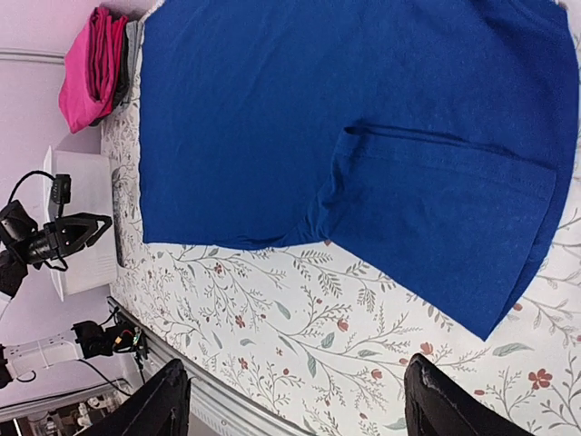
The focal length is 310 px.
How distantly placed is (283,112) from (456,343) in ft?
0.849

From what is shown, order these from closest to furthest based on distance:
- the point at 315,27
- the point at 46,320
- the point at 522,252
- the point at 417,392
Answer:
the point at 417,392, the point at 522,252, the point at 315,27, the point at 46,320

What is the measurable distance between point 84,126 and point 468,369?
841mm

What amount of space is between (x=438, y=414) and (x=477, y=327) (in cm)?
15.5

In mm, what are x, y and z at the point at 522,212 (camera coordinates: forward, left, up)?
(160, -147, 3)

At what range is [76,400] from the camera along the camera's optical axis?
26.97 inches

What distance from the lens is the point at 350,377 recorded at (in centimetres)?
26.7

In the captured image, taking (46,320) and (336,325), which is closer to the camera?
(336,325)

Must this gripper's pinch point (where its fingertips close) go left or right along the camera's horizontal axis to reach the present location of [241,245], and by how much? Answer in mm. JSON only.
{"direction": "left", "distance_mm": 58}

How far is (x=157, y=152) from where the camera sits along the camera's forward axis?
0.486 meters

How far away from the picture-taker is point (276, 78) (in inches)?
11.72

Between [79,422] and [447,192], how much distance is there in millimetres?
1591

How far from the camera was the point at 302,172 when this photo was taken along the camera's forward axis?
0.285m

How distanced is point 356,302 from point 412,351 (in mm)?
66

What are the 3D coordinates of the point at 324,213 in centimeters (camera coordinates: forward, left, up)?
(25.5, -2.7, 0.3)

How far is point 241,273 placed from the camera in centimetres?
35.8

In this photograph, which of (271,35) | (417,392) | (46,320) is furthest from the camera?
(46,320)

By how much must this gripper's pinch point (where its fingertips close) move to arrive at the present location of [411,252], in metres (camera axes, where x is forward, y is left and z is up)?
(0.122, -0.086, 0.026)

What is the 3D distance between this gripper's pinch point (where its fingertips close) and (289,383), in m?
0.269

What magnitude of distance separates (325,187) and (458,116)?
4.84 inches

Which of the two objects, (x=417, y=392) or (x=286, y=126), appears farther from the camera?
(x=286, y=126)

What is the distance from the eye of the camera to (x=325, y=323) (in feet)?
0.928

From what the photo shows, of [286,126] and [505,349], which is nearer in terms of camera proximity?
[505,349]

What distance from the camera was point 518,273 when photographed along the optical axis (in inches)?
6.36

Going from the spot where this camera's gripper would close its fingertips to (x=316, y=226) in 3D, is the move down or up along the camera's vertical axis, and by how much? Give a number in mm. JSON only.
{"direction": "up", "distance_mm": 44}

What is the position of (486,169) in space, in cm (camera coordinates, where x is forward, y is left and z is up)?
(17.5, -12.8, 3.1)

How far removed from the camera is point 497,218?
0.565 feet
